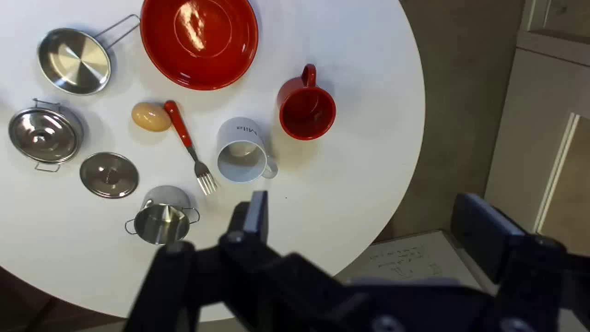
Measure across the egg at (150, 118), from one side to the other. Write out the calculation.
Actual span ≈ 4.3 cm
Edges: (148, 130), (154, 104)
Span in the image = sqrt((154 - 148)^2 + (130 - 104)^2) = 27 px
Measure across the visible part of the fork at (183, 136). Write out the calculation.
Actual span ≈ 18.9 cm
Edges: (166, 101), (212, 192)
Span in the image = sqrt((212 - 166)^2 + (192 - 101)^2) = 102 px
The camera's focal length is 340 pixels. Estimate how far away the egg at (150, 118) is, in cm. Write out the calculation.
Distance from the camera = focal length * actual span / span in the image = 340 * 4.3 / 27 = 54.1 cm
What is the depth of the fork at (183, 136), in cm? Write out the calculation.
Distance from the camera = focal length * actual span / span in the image = 340 * 18.9 / 102 = 63.0 cm
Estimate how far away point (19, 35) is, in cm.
48.4
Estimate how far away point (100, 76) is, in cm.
51.8
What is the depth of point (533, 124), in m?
1.38
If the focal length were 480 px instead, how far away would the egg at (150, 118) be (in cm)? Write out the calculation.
Distance from the camera = focal length * actual span / span in the image = 480 * 4.3 / 27 = 76.4 cm
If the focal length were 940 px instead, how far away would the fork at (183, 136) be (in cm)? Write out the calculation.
Distance from the camera = focal length * actual span / span in the image = 940 * 18.9 / 102 = 174.2 cm
